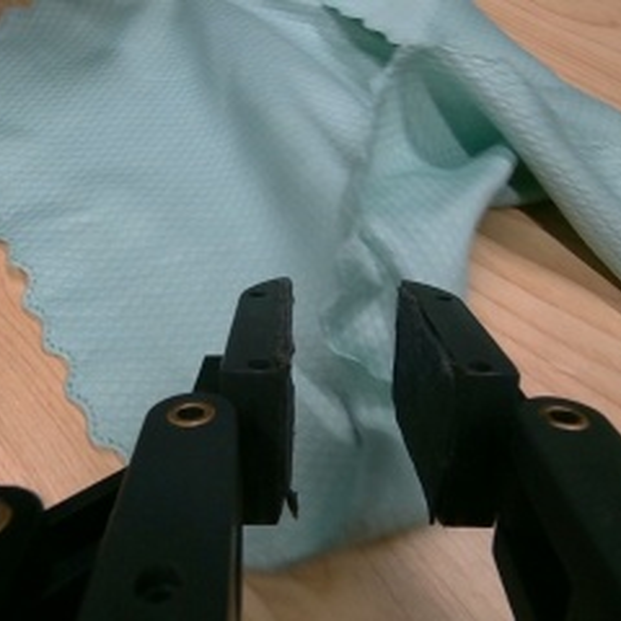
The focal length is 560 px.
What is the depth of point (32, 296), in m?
0.145
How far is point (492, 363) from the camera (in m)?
0.075
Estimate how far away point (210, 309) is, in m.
0.145
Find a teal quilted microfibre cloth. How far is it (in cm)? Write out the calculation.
Location: (210, 146)
Edges: (51, 348), (562, 84)
Apparent span = √((562 − 51)² + (348 − 84)²) = 575 px
Physical span ≈ 16.8 cm
Distance = focal length × physical span / apparent span = 560 × 16.8 / 575 = 16.4 cm
